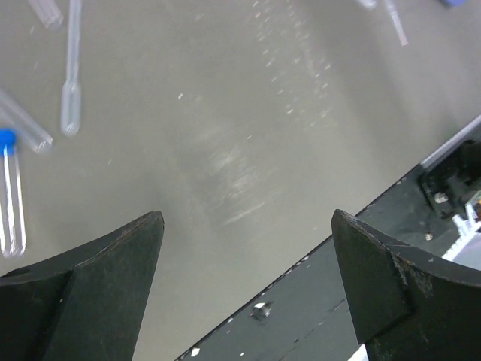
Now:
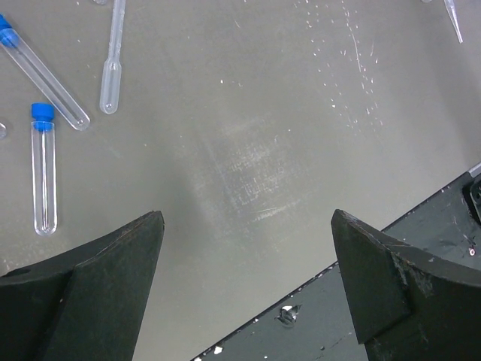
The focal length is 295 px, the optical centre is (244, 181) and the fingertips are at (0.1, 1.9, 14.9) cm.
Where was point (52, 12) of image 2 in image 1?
[6, 40]
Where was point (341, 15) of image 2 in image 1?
[290, 26]
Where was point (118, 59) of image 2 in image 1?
[76, 81]
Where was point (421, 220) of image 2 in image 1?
[380, 212]
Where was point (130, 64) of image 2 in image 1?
[89, 85]
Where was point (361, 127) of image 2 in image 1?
[318, 129]
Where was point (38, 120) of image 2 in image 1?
out of view
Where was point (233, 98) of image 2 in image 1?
[192, 111]
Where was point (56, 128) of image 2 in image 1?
[19, 152]
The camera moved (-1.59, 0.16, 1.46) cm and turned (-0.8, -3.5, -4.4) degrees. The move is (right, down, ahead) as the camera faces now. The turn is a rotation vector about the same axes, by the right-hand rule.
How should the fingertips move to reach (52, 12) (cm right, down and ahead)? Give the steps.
Same point in image 1: (6, 40)
Lens distortion: small
With the camera's turn undone = (6, 40) rotated by (0.8, 3.5, 4.4) degrees = (44, 25)
Shift in y = 25 - 12 = 13 px
Pixels from centre = 25 - 181 = -156 px
Depth = (focal length · move down - pixels from centre · move ahead) / shift = (295 · 0.16 - (-156) · 1.46) / 13 = (47.2 - (-227.76)) / 13 = 274.96 / 13 = 21.2 cm
Right of the camera ≈ -14.0 cm
Down from the camera ≈ -12.3 cm
Offset = (right, down, depth) - fingertips = (-14.0, -12.3, 21.2) - (0.1, 1.9, 14.9) = (-14.1, -14.2, 6.3) cm
Between the fingers? no
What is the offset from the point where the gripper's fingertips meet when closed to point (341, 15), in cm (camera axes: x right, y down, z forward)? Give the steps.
Same point in image 1: (290, 26)
Lens distortion: small
With the camera's turn undone = (290, 26) rotated by (0.8, 3.5, 4.4) degrees = (321, 23)
Shift in x = 321 - 341 = -20 px
Pixels from centre = 321 - 244 = 77 px
Depth = (focal length · move right - pixels from centre · move ahead) / shift = (295 · (-1.59) - 77 · 1.46) / (-20) = (-469.05 - 112.42) / (-20) = -581.47 / (-20) = 29.1 cm
Right of the camera ≈ 9.7 cm
Down from the camera ≈ -16.6 cm
Offset = (right, down, depth) - fingertips = (9.7, -16.6, 29.1) - (0.1, 1.9, 14.9) = (9.6, -18.5, 14.2) cm
Between the fingers? no
